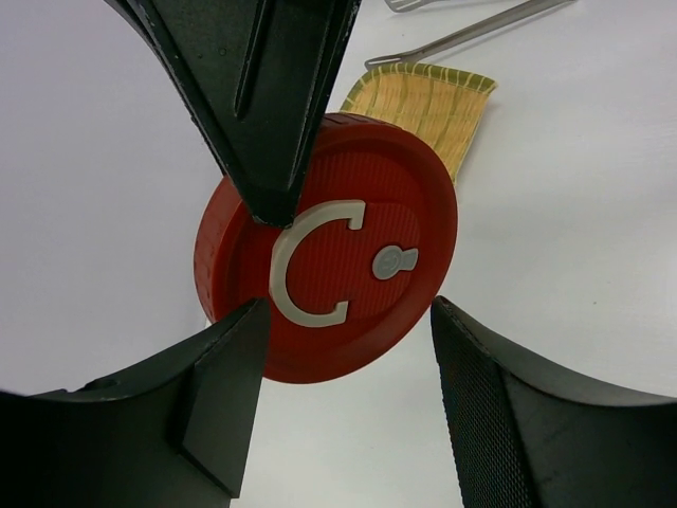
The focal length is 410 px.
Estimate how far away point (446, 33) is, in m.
0.542
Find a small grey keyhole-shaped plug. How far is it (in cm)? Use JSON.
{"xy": [391, 259], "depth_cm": 18.1}
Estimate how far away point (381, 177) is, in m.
0.163
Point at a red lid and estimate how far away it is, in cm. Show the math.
Position in the image: (349, 277)
Endpoints: (216, 320), (449, 176)
Apparent size = sqrt((449 - 216)**2 + (320 - 176)**2) = 274 px
Actual size ~ 11.0 cm
Distance = focal length * actual size / apparent size = 410 * 11.0 / 274 = 16.5 cm
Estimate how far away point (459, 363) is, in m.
0.109
